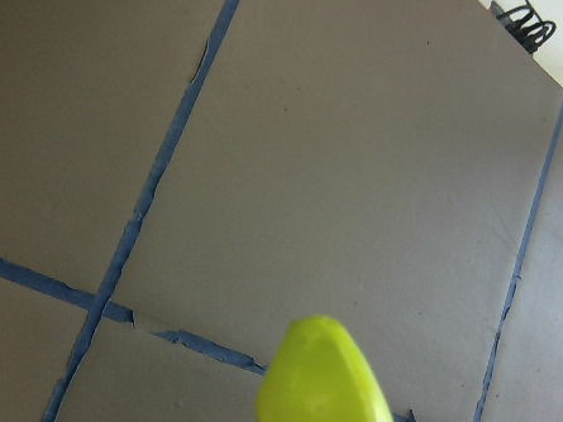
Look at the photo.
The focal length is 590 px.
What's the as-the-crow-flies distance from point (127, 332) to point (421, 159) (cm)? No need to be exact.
About 30 cm apart.

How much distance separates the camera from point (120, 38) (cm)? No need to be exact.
Estimated at 37 cm.

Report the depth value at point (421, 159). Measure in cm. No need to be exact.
Maybe 53 cm.

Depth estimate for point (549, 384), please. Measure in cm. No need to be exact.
The depth is 65 cm.

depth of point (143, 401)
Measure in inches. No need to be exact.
I'd estimate 15 in.

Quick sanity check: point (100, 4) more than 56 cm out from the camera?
no

